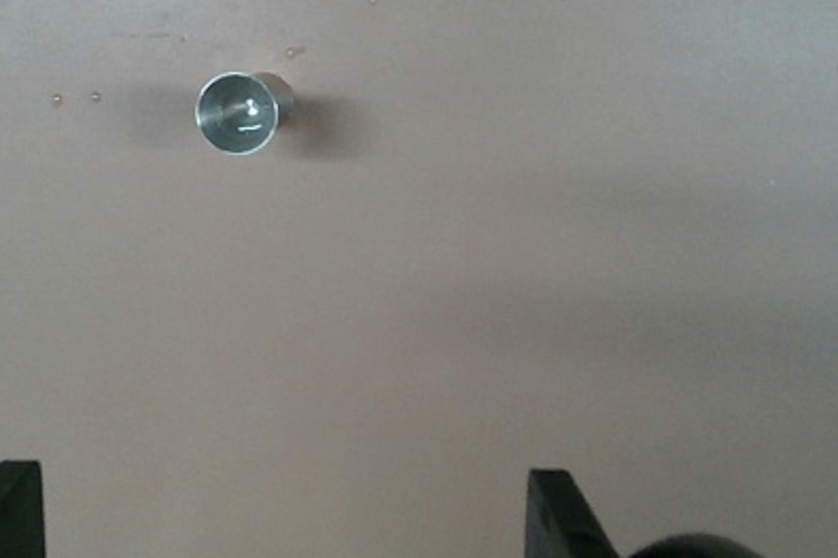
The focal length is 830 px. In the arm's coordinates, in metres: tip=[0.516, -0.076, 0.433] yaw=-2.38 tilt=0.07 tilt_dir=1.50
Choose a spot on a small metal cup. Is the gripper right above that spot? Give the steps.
Small metal cup: pixel (242, 105)
Spot straight below the gripper: (353, 202)
Error right in the image ≈ -0.060 m
Error up in the image ≈ 0.075 m
Image right, in the arm's axes = (cos(yaw), sin(yaw)) = (cos(-2.38), sin(-2.38)) = (-0.724, -0.690)
Image up, in the arm's axes = (-sin(yaw), cos(yaw)) = (0.690, -0.724)
Move = error right × image right + error up × image up = -0.060 × (-0.724, -0.690) + 0.075 × (0.690, -0.724) = (0.095, -0.013) m
Target = tip + move = (0.516, -0.076) + (0.095, -0.013) = (0.611, -0.089) m
Distance to move = √(0.095² + (-0.013)²) = 0.096 m
Lined up (within 0.02 m)? 0.096 ≥ 0.02, so no
